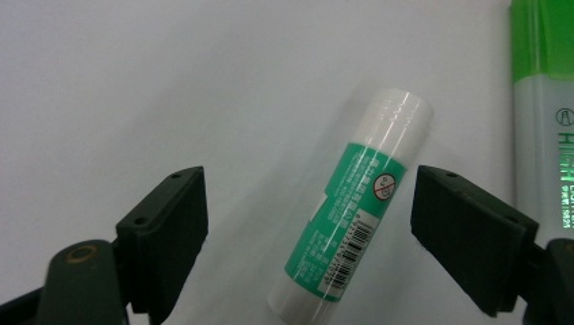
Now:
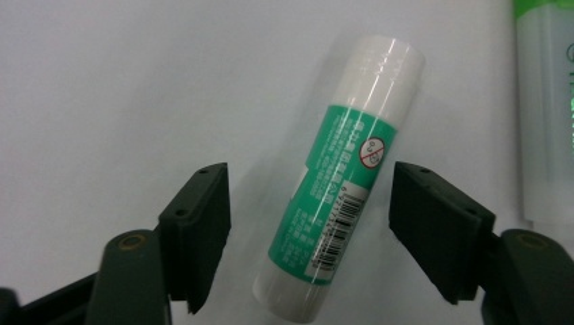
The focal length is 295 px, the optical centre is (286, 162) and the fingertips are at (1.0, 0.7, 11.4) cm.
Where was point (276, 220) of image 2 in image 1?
[294, 238]
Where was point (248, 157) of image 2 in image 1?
[271, 181]
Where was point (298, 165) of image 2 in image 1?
[318, 192]
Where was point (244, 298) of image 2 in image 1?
[258, 308]
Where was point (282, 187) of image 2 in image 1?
[301, 210]
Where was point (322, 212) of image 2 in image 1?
[337, 235]
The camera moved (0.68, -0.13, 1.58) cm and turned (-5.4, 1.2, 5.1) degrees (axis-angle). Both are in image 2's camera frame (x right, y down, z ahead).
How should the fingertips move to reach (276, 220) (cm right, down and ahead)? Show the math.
In image 1: (294, 238)
Lens distortion: small
With the camera's turn undone = (294, 238) rotated by (5.4, -1.2, -5.1) degrees = (293, 208)
Shift in x = 293 - 276 = 17 px
Pixels from centre = 293 - 286 = 7 px
Depth = (focal length * move right - pixels from centre * move ahead) / shift = (295 * 0.68 - 7 * 1.58) / 17 = (200.6 - 11.06) / 17 = 189.54 / 17 = 11.1 cm
Right of the camera = (x - centre x) * depth / focal length = (276 - 286) * 11.1 / 295 = -0.4 cm
Down from the camera = (y - centre y) * depth / focal length = (220 - 162) * 11.1 / 295 = 2.2 cm
Offset = (right, down, depth) - fingertips = (-0.4, 2.2, 11.1) - (1.0, 0.7, 11.4) = (-1.4, 1.5, -0.3) cm
Between the fingers? maybe
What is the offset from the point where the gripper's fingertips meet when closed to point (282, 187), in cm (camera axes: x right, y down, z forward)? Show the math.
In image 1: (301, 210)
Lens distortion: small
With the camera's turn undone = (301, 210) rotated by (5.4, -1.2, -5.1) degrees = (298, 181)
Shift in x = 298 - 282 = 16 px
Pixels from centre = 298 - 286 = 12 px
Depth = (focal length * move right - pixels from centre * move ahead) / shift = (295 * 0.68 - 12 * 1.58) / 16 = (200.6 - 18.96) / 16 = 181.64 / 16 = 11.4 cm
Right of the camera = (x - centre x) * depth / focal length = (282 - 286) * 11.4 / 295 = -0.2 cm
Down from the camera = (y - centre y) * depth / focal length = (187 - 162) * 11.4 / 295 = 1.0 cm
Offset = (right, down, depth) - fingertips = (-0.2, 1.0, 11.4) - (1.0, 0.7, 11.4) = (-1.2, 0.3, 0.0) cm
Between the fingers? yes
